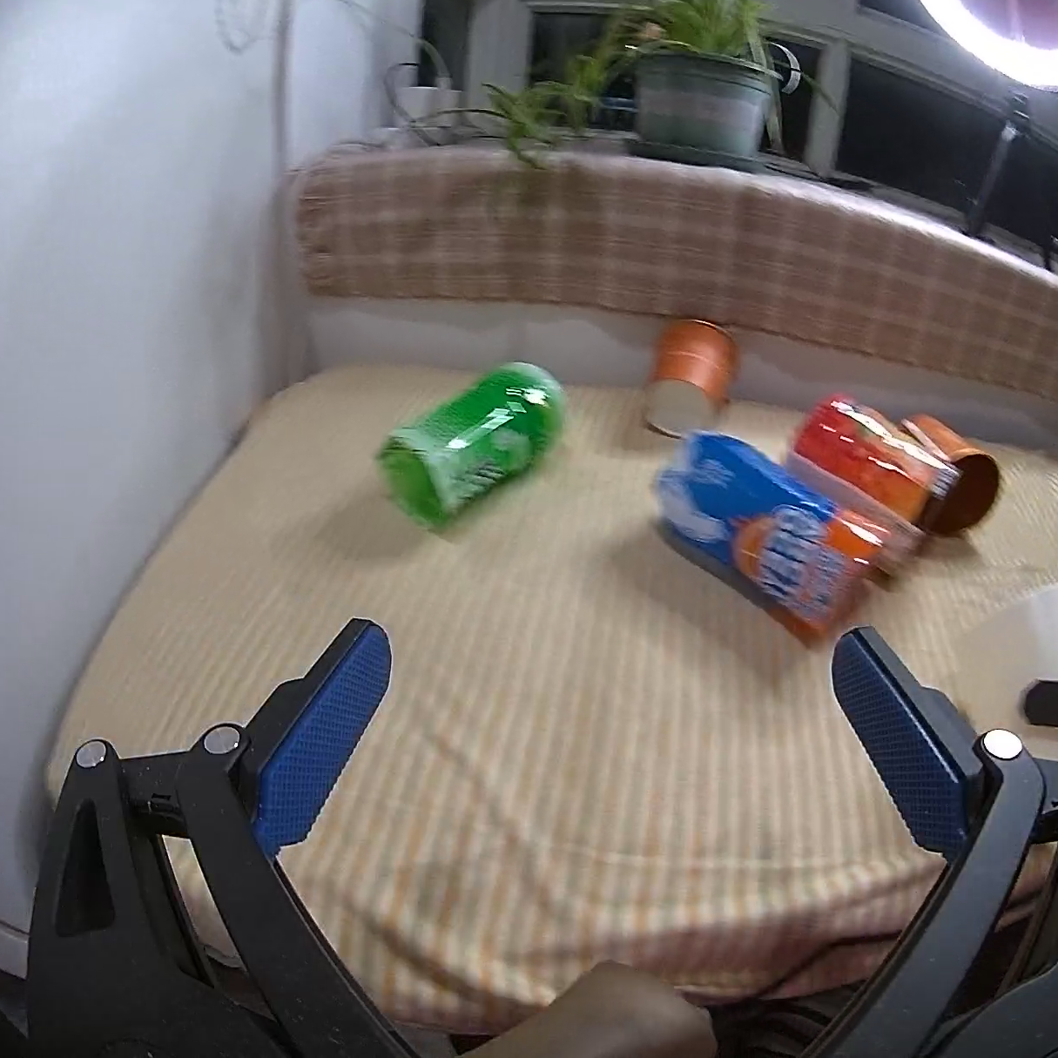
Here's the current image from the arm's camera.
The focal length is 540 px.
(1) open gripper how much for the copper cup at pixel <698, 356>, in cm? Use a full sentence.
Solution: Width-wise, the copper cup at pixel <698, 356> comes in at 5.9 centimetres.
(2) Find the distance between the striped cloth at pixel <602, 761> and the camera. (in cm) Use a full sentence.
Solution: The striped cloth at pixel <602, 761> sits 20.2 centimetres from the camera.
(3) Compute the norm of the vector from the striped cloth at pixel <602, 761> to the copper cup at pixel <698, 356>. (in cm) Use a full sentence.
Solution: From the striped cloth at pixel <602, 761> to the copper cup at pixel <698, 356> it is 29.3 centimetres.
